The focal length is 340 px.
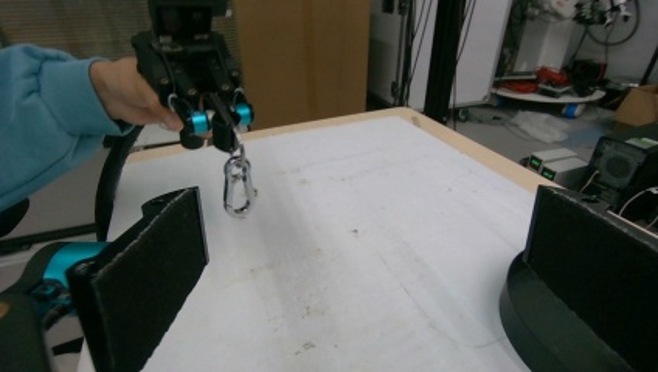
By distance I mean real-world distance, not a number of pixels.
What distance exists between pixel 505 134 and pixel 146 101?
236.3 cm

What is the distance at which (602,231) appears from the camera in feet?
0.23

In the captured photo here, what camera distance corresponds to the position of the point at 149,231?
0.216ft

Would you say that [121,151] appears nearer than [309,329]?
No

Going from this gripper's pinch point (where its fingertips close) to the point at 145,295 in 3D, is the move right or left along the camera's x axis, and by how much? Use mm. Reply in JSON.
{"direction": "left", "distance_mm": 44}

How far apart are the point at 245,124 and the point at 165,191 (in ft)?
0.86

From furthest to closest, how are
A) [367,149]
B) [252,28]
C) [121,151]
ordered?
[252,28], [367,149], [121,151]

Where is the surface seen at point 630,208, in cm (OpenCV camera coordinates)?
(120.8, 9.3, 134.2)

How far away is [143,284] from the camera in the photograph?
64 mm

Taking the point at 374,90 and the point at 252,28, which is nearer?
the point at 252,28

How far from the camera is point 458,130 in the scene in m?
2.30

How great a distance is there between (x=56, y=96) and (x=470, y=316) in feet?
1.36

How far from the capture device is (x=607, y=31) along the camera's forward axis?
2665 millimetres

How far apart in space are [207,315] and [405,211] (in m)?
0.24

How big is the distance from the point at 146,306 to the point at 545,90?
9.748ft

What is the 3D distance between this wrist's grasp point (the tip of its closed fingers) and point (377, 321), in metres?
0.20

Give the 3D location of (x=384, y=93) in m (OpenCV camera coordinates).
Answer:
(0.386, -0.648, 2.386)

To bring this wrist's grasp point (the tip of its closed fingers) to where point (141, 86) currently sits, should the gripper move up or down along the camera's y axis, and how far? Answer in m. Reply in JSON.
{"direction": "up", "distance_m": 0.089}

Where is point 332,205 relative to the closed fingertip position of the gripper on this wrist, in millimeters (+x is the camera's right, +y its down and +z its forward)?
(-4, 19, 312)

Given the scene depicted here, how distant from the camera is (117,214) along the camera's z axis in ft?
1.36

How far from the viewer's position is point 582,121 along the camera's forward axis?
2334 mm

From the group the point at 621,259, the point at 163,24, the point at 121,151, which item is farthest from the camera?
the point at 121,151

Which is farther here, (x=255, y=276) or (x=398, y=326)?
(x=255, y=276)

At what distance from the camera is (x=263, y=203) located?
1.408 ft

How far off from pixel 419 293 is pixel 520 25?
300.4 cm

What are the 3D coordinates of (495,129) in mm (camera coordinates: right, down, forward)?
(1135, -382, 2294)

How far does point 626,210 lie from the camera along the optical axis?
1.35 meters
